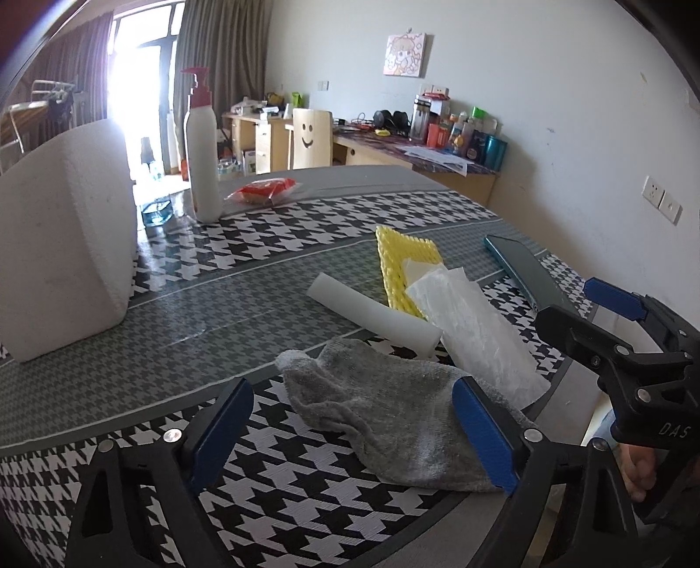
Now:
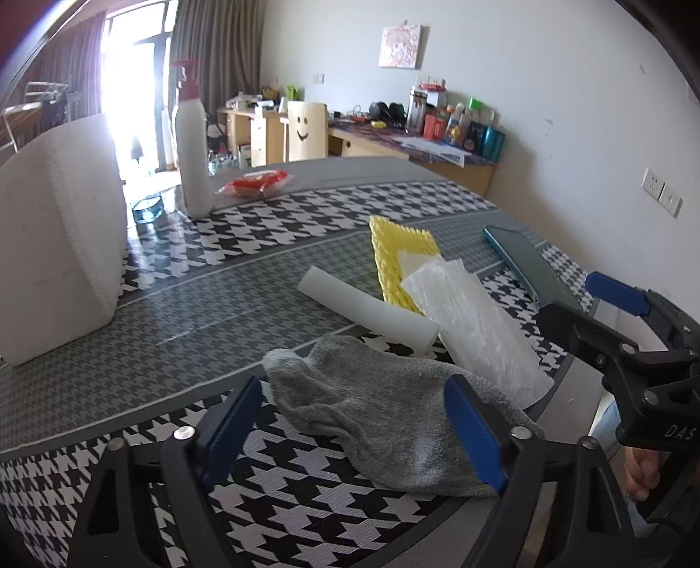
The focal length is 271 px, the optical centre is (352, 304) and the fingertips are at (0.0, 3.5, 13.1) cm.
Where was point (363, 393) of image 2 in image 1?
[370, 393]
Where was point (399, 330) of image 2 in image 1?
[403, 335]
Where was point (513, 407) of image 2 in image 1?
[511, 407]
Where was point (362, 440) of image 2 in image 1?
[369, 436]
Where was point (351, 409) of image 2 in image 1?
[358, 407]
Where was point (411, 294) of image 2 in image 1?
[415, 300]
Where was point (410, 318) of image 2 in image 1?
[414, 323]
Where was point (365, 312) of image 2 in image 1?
[372, 317]
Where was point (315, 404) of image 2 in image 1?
[326, 402]
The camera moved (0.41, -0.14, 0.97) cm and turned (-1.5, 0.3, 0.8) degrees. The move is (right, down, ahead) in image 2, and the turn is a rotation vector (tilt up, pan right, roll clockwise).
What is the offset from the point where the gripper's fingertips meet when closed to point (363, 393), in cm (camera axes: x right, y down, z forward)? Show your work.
Match in image 1: (370, 393)
Lens distortion: small
With the camera's turn undone = (370, 393) rotated by (1.5, -0.3, -0.8) degrees = (370, 385)
Shift in y = 385 - 393 = -8 px, too small to triangulate
Depth by eye ≈ 14.1 cm
Right of the camera ≈ 0.6 cm
Down from the camera ≈ 4.8 cm
From the fingertips = (right, down, depth) - fingertips = (0.6, 4.8, 14.1) - (0.0, 3.5, 13.1) = (0.6, 1.3, 1.0) cm
Would the fingertips close on that exact spot? maybe
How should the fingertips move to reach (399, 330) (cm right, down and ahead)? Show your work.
Match in image 1: (403, 335)
Lens distortion: small
With the camera's turn undone = (403, 335) rotated by (1.5, -0.3, -0.8) degrees = (402, 327)
Shift in x = 402 - 399 = 3 px, too small to triangulate
Depth by eye ≈ 16.3 cm
Right of the camera = (x - centre x) * depth / focal length = (399 - 352) * 16.3 / 271 = 2.8 cm
Down from the camera = (y - centre y) * depth / focal length = (330 - 304) * 16.3 / 271 = 1.6 cm
From the fingertips = (right, down, depth) - fingertips = (2.8, 1.6, 16.3) - (0.0, 3.5, 13.1) = (2.8, -1.9, 3.2) cm
Would the fingertips close on that exact spot? no
